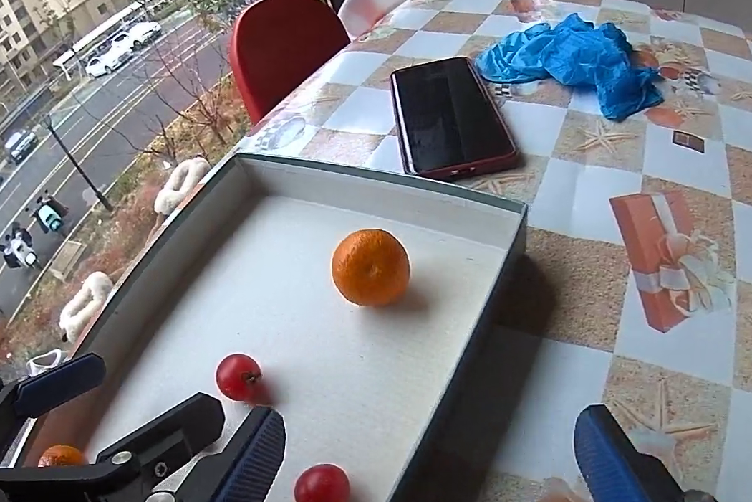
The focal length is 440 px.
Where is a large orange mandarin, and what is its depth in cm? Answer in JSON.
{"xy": [369, 261], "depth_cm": 20.5}
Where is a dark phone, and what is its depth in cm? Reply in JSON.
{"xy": [452, 131], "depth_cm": 29.5}
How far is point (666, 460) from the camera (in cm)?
15.8
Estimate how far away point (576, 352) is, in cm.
19.5
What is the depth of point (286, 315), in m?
0.231
